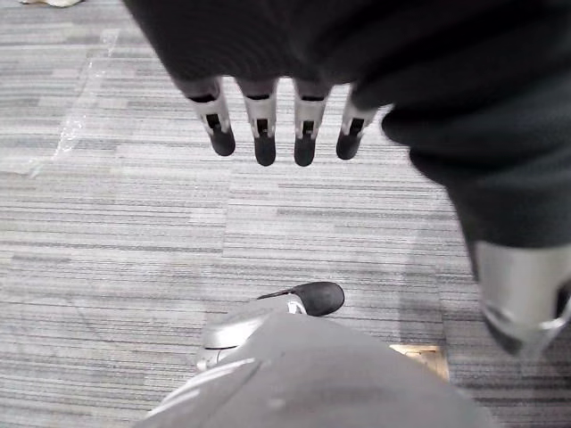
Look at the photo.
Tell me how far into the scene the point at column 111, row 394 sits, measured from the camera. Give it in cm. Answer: 48.0cm
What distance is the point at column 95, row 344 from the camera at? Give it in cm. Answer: 50.6cm
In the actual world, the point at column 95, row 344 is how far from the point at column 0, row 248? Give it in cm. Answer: 29.4cm
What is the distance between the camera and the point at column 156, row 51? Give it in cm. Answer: 7.6cm
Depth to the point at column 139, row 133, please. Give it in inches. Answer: 25.1in
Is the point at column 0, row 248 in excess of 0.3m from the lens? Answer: Yes
